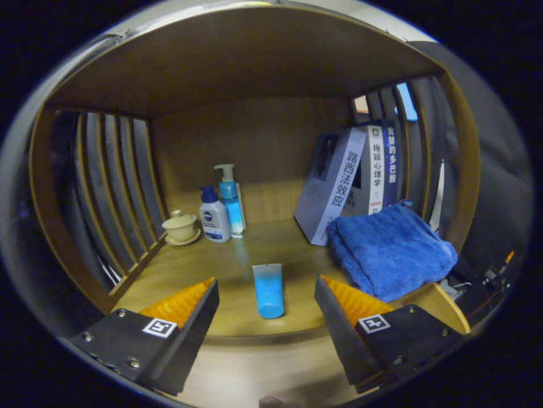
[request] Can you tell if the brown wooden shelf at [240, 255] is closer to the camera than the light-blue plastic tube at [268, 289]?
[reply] no
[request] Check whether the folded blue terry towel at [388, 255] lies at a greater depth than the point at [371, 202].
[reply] no
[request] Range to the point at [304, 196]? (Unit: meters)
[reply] The camera sees the point at [304, 196] at a depth of 0.443 m.
